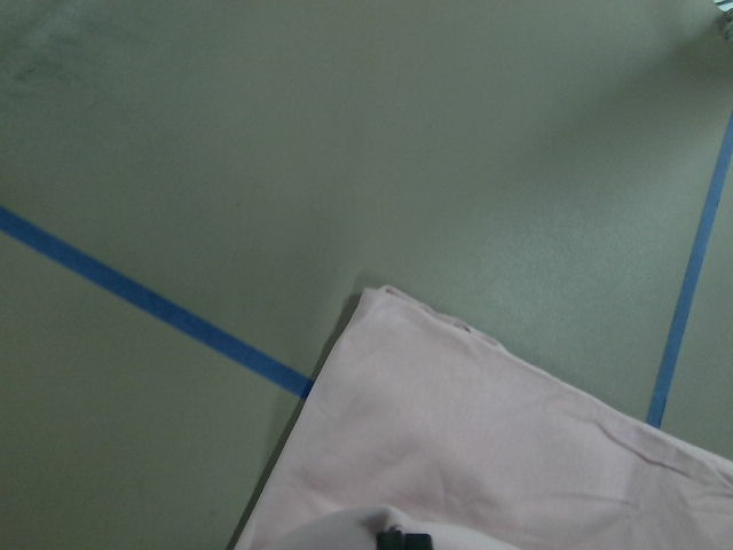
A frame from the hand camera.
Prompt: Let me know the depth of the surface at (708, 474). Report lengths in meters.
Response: 0.306 meters

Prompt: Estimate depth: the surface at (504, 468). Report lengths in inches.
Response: 10.9 inches

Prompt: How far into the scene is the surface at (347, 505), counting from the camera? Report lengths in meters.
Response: 0.254 meters

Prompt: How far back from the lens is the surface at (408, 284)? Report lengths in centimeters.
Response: 29.2 centimeters

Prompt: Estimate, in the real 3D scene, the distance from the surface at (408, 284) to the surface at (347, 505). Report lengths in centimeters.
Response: 11.6 centimeters

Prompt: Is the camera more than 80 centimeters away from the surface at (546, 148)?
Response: No

